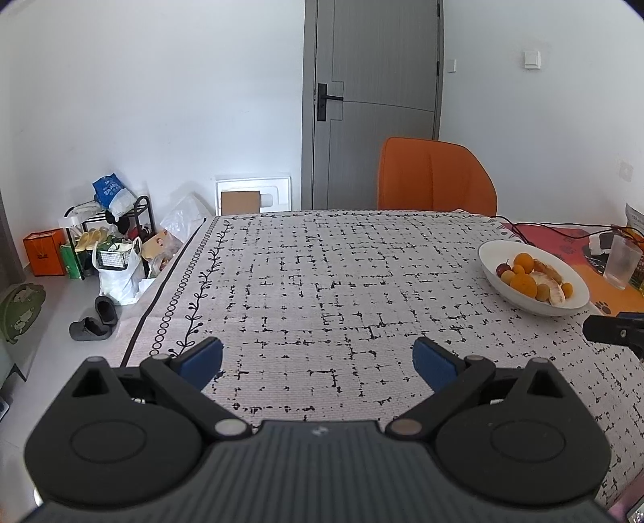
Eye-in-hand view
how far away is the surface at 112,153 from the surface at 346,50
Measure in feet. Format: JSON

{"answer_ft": 5.2}

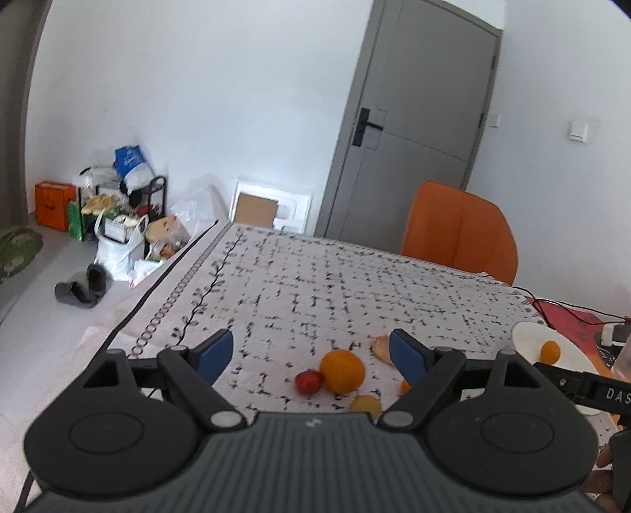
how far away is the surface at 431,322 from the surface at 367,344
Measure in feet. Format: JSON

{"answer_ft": 0.4}

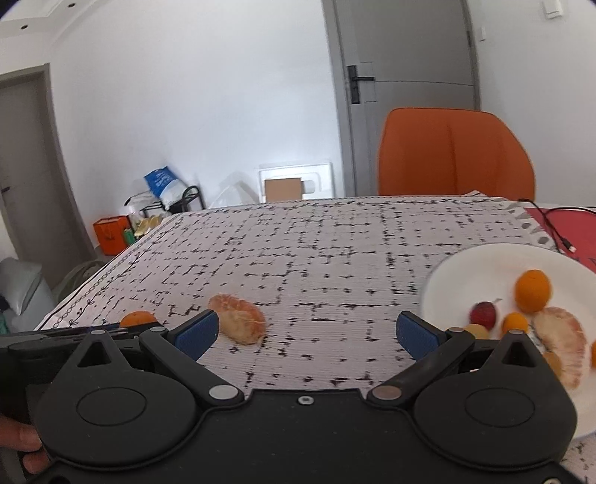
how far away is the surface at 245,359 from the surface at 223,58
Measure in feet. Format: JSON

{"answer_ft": 5.9}

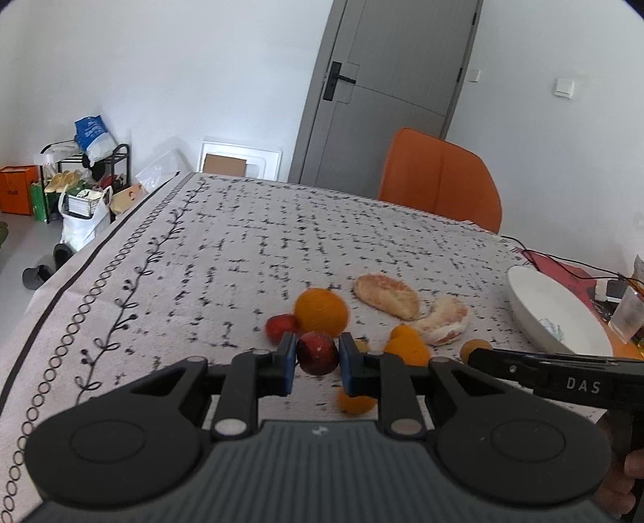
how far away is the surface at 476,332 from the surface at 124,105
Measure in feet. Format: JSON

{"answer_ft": 6.4}

